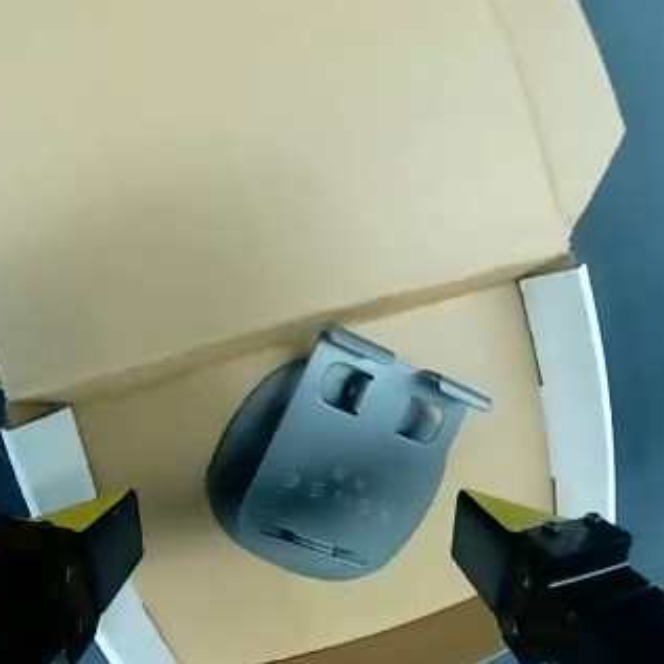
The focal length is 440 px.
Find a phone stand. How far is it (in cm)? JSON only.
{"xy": [329, 466], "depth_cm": 14.5}
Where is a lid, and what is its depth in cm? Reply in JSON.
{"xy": [235, 122], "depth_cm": 11.2}
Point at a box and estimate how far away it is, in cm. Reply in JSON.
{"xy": [562, 384], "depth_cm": 16.2}
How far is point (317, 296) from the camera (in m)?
0.123
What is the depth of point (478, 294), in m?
0.170
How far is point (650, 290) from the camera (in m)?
0.180
